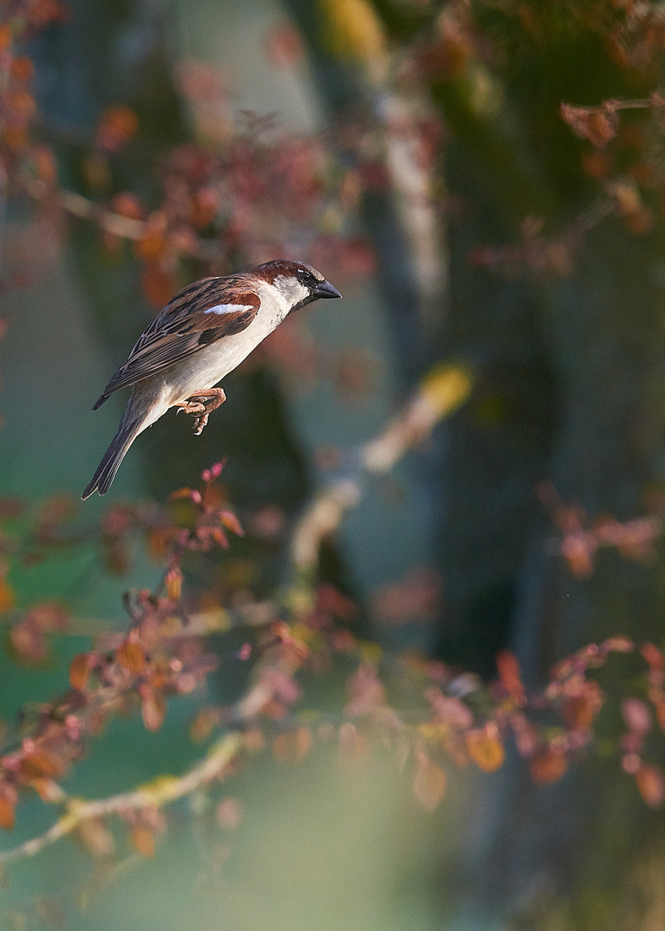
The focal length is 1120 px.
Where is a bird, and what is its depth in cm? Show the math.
Position in the image: (201, 348)
Endpoints: (81, 496), (304, 263)
Span in the image = √((304 - 81)² + (496 - 263)²) = 323 px
Real span ≈ 13.2 cm
Distance = focal length · real span / span in the image = 1120 · 13.2 / 323 = 45.8 cm
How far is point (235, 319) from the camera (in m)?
0.459
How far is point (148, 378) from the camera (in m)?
0.458
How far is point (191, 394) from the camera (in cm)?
44.1
